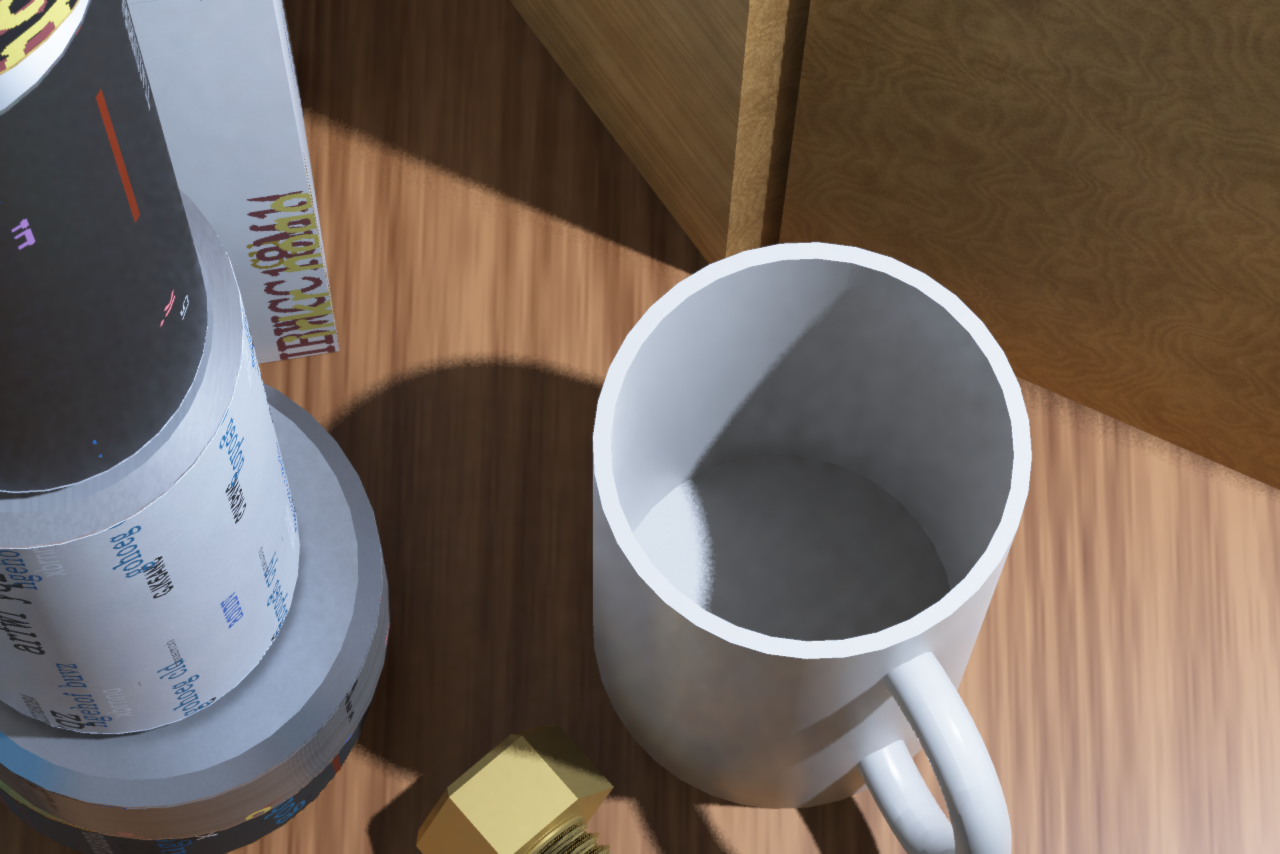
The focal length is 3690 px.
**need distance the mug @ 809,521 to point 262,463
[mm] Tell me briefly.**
I get 174 millimeters.

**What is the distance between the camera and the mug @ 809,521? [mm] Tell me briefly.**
Estimated at 739 millimeters.

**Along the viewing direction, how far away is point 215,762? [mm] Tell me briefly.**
Around 654 millimeters.

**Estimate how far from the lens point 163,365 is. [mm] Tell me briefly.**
About 523 millimeters from the camera.

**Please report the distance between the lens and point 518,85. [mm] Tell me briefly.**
It's about 773 millimeters away.

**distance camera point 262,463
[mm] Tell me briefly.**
Around 593 millimeters.

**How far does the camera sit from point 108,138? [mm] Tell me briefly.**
That's 453 millimeters.

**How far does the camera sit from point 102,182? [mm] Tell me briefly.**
459 millimeters or so.

